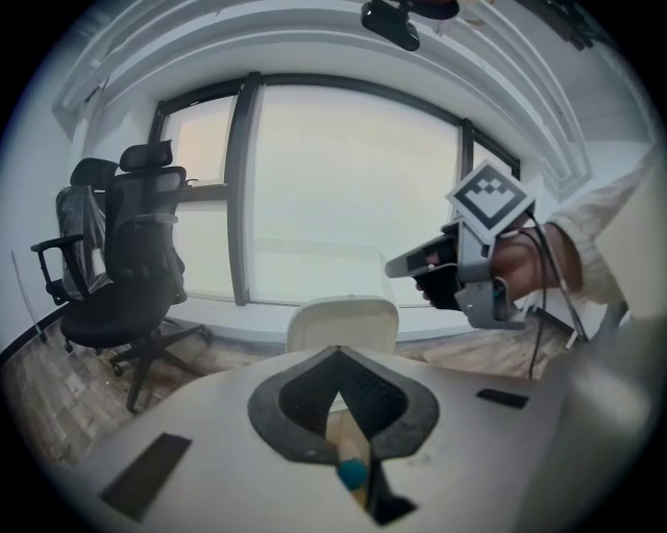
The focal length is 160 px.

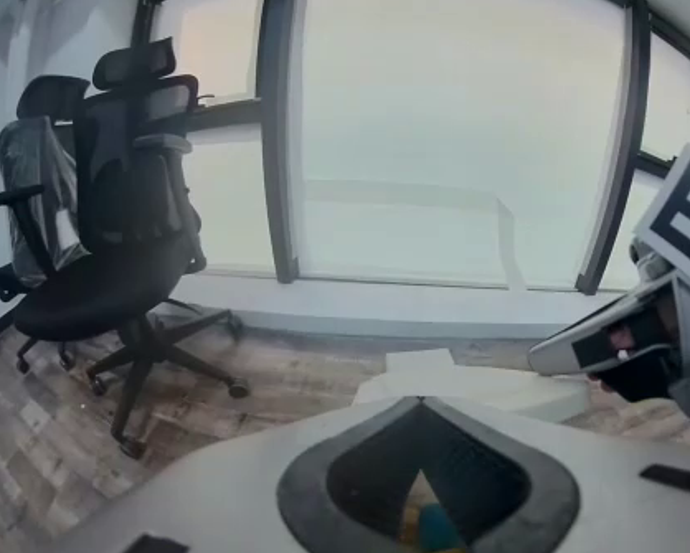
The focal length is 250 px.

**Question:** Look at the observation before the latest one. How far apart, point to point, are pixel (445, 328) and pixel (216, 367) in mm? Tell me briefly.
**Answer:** It comes to 1519 millimeters.

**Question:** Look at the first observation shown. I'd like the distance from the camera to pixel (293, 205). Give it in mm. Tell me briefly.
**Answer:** It's roughly 996 millimeters from the lens.

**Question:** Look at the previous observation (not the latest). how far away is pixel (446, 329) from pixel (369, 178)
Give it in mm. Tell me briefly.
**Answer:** Roughly 1257 millimeters.

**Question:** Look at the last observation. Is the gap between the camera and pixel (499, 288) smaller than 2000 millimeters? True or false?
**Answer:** True

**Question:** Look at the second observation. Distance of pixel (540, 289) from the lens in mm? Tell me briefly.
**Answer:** Roughly 1071 millimeters from the viewpoint.

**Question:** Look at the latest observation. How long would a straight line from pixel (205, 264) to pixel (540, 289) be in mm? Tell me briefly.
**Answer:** The distance is about 1521 millimeters.

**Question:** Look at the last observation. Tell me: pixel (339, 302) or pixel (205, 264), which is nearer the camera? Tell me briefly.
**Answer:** Pixel (205, 264) is closest.

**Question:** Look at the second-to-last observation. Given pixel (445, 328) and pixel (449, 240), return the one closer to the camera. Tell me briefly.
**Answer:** Pixel (449, 240), I think.

